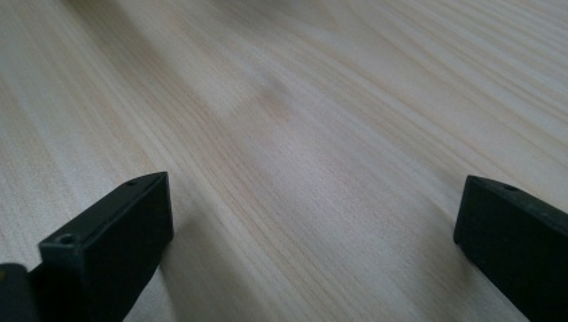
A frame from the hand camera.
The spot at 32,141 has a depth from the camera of 114 mm.
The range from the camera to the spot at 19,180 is 106 mm.
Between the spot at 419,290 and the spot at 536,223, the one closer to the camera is the spot at 536,223.
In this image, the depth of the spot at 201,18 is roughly 146 mm.
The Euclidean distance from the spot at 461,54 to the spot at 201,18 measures 127 mm.
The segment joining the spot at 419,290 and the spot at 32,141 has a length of 151 mm.
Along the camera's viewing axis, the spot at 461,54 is 134 mm out.
